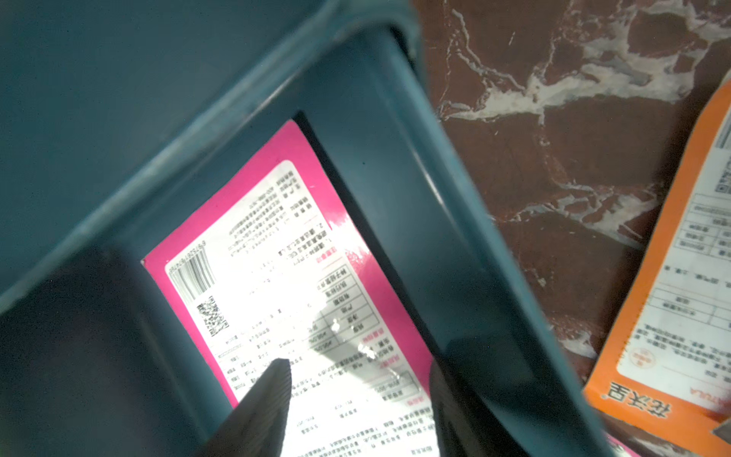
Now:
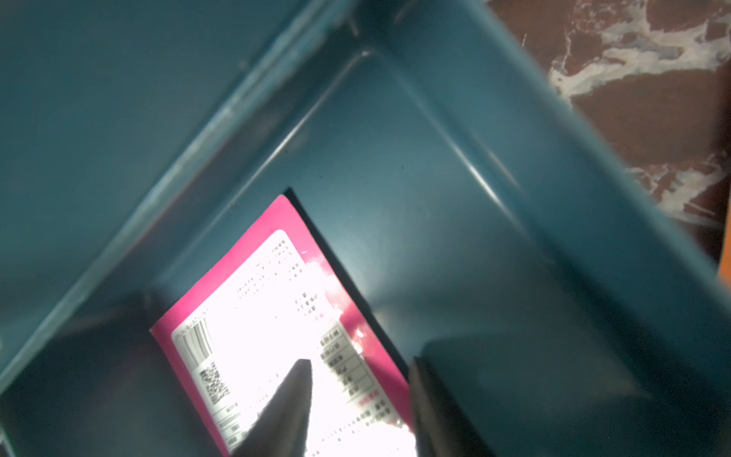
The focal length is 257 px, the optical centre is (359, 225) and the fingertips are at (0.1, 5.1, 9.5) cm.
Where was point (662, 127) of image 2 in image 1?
[617, 151]
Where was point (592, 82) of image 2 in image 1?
[566, 96]
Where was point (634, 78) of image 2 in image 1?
[603, 98]
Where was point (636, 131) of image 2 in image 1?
[595, 151]
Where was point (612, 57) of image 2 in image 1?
[588, 73]
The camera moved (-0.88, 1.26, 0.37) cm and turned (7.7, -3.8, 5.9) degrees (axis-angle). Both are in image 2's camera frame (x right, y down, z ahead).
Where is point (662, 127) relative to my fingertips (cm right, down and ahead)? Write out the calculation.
Same point in image 1: (617, 151)
Lens distortion: small
Without the rotation = (617, 151) rotated by (-7.7, 3.8, -5.9) degrees = (635, 156)
Shift in y = 156 − 127 = 29 px
Pixels from centre = 156 − 225 = -69 px
Depth = (focal length × move down − pixels from centre × move ahead) / shift = (257 × 1.26 − (-69) × 0.37) / 29 = (323.82 − (-25.53)) / 29 = 349.35 / 29 = 12.0 cm
Right of the camera ≈ 14.2 cm
Down from the camera ≈ -4.3 cm
From the fingertips = (right, down, depth) − fingertips = (14.2, -4.3, 12.0) − (0.1, 5.1, 9.5) = (14.1, -9.4, 2.5) cm
Would closing now pinch that exact spot? no
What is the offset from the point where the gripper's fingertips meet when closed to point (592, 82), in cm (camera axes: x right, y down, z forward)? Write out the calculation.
Same point in image 1: (566, 96)
Lens distortion: small
Without the rotation = (566, 96) rotated by (-7.7, 3.8, -5.9) degrees = (568, 110)
Shift in y = 110 − 82 = 28 px
Pixels from centre = 110 − 225 = -115 px
Depth = (focal length × move down − pixels from centre × move ahead) / shift = (257 × 1.26 − (-115) × 0.37) / 28 = (323.82 − (-42.55)) / 28 = 366.37 / 28 = 13.1 cm
Right of the camera ≈ 12.0 cm
Down from the camera ≈ -6.8 cm
From the fingertips = (right, down, depth) − fingertips = (12.0, -6.8, 13.1) − (0.1, 5.1, 9.5) = (11.9, -11.9, 3.6) cm
Would closing now pinch that exact spot? no
